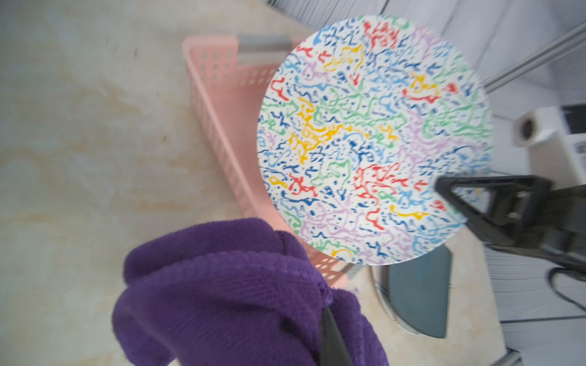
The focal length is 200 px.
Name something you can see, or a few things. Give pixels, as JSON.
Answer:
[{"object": "cloth", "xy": [222, 294]}]

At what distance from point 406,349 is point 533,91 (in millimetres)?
704

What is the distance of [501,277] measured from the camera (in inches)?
23.44

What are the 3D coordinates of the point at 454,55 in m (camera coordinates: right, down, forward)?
(0.154, -0.127, 0.203)

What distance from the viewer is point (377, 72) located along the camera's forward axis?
215 mm

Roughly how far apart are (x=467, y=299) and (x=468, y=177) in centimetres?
46.5

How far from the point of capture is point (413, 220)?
217 mm

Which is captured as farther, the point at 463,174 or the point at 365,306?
the point at 365,306

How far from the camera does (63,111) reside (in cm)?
20.6

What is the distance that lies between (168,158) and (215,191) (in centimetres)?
6.5

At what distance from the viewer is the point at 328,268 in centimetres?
26.3

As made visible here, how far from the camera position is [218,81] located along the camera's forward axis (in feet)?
0.873

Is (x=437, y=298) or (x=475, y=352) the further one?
(x=475, y=352)

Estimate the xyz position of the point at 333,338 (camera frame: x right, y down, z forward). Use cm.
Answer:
(1.1, 4.4, 6.6)

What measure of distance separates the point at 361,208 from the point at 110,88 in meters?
0.307

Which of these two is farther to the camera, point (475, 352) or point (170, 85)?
point (475, 352)

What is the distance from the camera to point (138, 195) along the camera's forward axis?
0.221 m

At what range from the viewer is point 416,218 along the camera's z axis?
217mm
